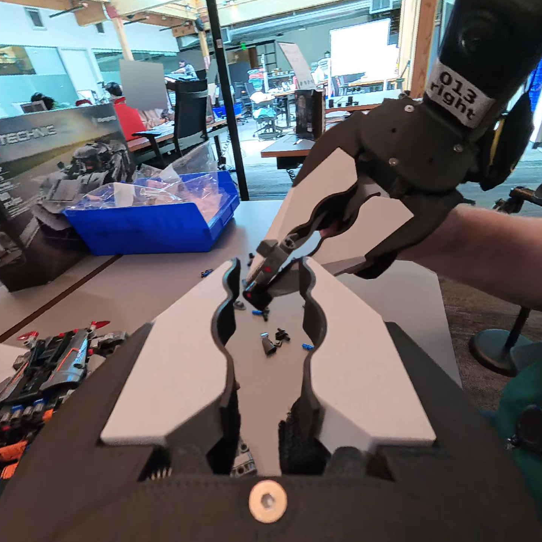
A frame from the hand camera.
The table at (106, 291) and the spot at pixel (378, 157) are 48.6 centimetres apart.
For the table at (106, 291) versus the spot at pixel (424, 270), the deeper object is the table at (106, 291).
The camera is separated from the spot at pixel (317, 410) by 6.7 centimetres.
